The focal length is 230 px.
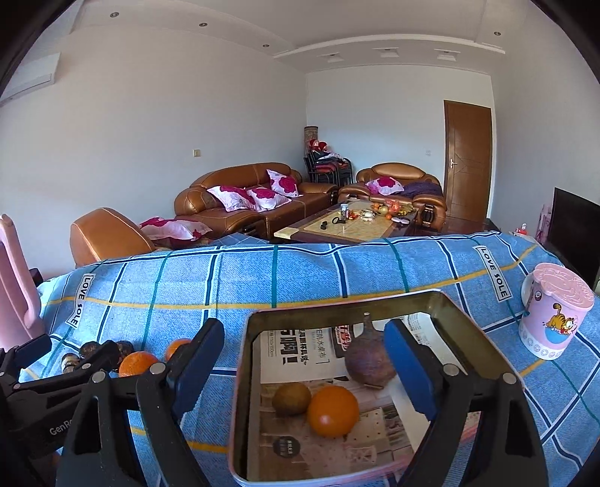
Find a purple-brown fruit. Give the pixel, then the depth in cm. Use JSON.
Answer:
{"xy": [369, 361], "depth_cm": 15.3}

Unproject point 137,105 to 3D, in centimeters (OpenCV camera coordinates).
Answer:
(-163.1, -151.4, 145.4)

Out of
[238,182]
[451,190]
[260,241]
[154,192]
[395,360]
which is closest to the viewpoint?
[395,360]

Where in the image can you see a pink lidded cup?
[554,311]

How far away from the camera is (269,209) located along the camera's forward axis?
231.6 centimetres

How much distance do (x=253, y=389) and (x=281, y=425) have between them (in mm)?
42

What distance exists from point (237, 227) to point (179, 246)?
66.7 centimetres

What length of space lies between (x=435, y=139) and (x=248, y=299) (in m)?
4.195

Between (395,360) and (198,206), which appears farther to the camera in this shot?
(198,206)

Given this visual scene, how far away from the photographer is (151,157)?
180.3 centimetres

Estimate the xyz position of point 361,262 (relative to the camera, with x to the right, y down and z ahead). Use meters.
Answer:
(0.073, 0.006, 0.278)

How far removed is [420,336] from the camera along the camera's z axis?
213 mm

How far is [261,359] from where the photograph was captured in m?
0.199

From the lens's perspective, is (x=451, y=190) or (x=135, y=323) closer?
(x=135, y=323)

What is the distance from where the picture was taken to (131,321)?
22.1 centimetres

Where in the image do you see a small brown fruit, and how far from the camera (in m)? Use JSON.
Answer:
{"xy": [291, 398], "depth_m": 0.143}

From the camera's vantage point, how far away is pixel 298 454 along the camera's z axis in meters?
0.116

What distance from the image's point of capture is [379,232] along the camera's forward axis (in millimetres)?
1466

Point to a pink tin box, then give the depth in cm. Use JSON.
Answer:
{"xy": [240, 393], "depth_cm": 13.2}

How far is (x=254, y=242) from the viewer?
1.420m

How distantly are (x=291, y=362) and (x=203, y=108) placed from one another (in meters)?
2.950
